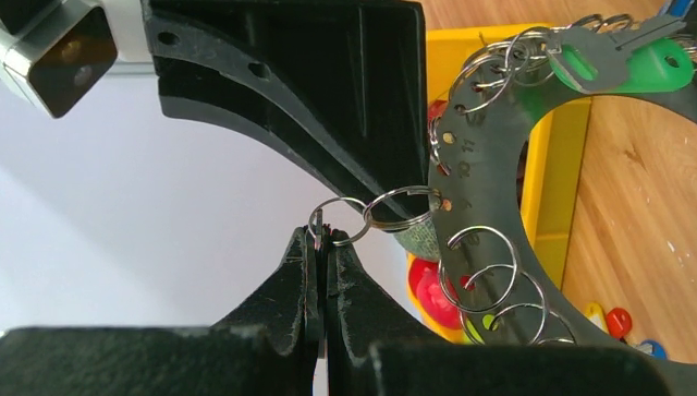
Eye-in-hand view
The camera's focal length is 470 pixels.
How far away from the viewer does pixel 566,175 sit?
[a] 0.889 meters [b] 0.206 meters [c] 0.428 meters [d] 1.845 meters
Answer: c
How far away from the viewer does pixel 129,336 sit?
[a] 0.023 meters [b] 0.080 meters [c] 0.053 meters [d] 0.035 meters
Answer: d
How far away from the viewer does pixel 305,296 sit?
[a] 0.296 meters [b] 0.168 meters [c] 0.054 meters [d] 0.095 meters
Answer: d
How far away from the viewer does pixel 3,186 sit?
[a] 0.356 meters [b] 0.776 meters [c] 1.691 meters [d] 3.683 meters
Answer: b
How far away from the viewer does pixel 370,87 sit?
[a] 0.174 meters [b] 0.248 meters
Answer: a
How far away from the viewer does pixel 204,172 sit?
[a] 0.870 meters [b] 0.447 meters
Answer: a
